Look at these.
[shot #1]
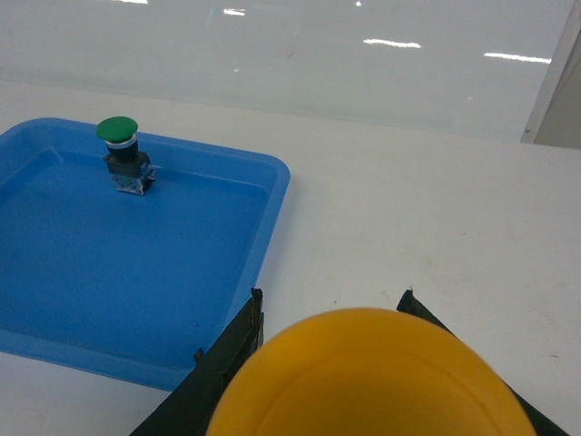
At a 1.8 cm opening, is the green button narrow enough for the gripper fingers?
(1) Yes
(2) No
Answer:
(2)
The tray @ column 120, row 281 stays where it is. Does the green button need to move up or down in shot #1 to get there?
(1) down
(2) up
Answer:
(1)
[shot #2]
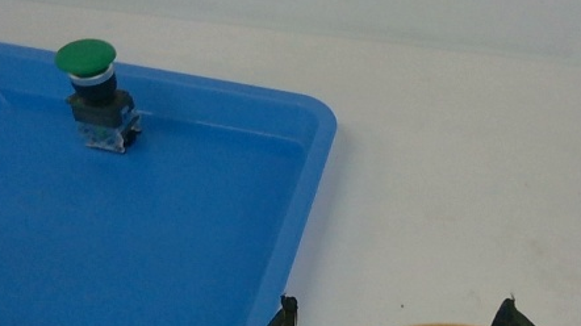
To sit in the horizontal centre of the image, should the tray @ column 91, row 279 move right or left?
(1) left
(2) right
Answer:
(2)
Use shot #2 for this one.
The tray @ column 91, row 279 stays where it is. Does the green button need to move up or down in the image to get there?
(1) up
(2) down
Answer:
(2)
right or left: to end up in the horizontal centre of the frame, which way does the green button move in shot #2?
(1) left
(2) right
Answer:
(2)
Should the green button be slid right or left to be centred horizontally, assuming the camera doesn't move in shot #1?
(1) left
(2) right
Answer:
(2)
